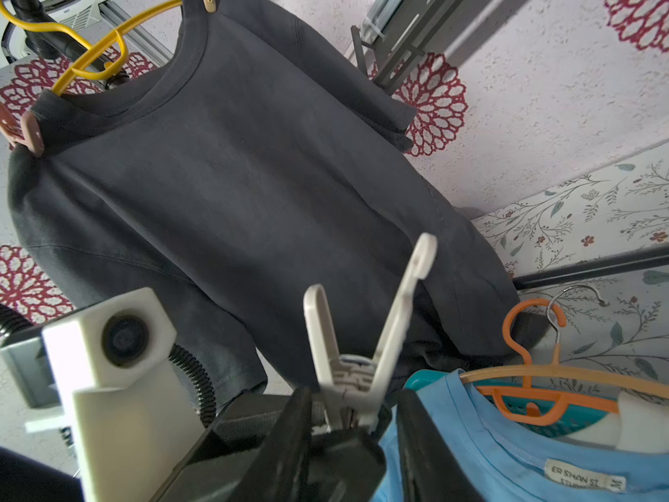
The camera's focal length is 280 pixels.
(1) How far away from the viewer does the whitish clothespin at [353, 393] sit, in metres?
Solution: Looks like 0.095 metres.
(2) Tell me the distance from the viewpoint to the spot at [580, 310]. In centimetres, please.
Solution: Somewhere near 33.5 centimetres.
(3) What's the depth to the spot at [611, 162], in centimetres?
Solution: That's 42.4 centimetres.
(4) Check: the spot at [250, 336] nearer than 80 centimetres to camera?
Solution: Yes
